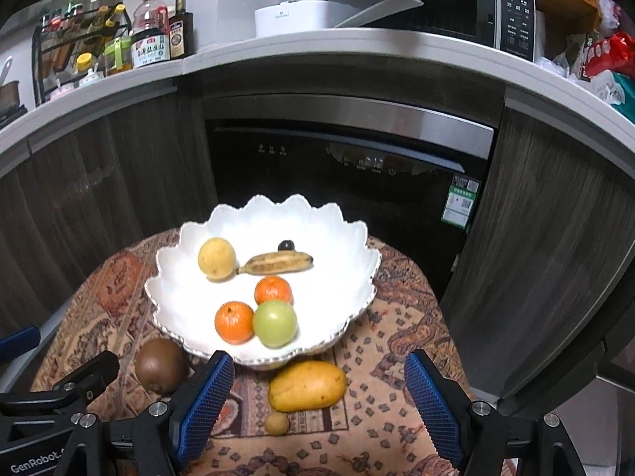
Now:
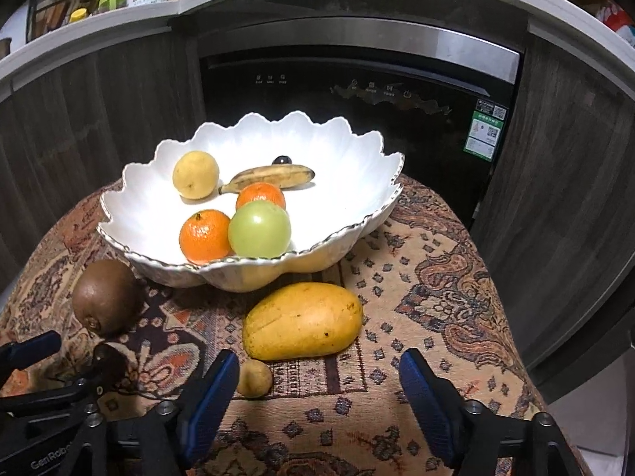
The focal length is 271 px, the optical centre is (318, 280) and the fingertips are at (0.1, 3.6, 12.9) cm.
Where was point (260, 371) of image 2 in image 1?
[281, 419]
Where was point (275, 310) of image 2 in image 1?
[289, 381]
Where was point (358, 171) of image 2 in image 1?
[348, 256]
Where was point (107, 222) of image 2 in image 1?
[156, 311]
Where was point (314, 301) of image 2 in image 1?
[314, 376]
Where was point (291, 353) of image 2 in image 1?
[300, 407]
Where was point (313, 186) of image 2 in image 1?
[313, 267]
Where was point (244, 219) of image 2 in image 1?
[264, 315]
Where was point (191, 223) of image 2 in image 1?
[224, 314]
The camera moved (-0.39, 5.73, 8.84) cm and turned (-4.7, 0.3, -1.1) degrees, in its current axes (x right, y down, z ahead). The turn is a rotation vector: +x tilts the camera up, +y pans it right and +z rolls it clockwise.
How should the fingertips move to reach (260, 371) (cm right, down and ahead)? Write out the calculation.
Same point in image 1: (281, 419)
Lens distortion: too large to triangulate
Depth by eye ~ 14.5 cm
Right of the camera ~ -3.3 cm
Down from the camera ~ 5.2 cm
From the fingertips = (right, down, depth) - fingertips = (-3.3, 5.2, 14.5) - (0.1, 3.6, 12.9) = (-3.4, 1.6, 1.6) cm
Between the fingers? no
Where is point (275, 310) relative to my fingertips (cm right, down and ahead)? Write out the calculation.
Same point in image 1: (289, 381)
Lens distortion: too large to triangulate
Depth by eye ~ 15.9 cm
Right of the camera = (x - centre x) * depth / focal length = (275 - 318) * 15.9 / 271 = -2.5 cm
Down from the camera = (y - centre y) * depth / focal length = (310 - 280) * 15.9 / 271 = 1.8 cm
From the fingertips = (right, down, depth) - fingertips = (-2.5, 1.8, 15.9) - (0.1, 3.6, 12.9) = (-2.6, -1.8, 3.0) cm
Between the fingers? no
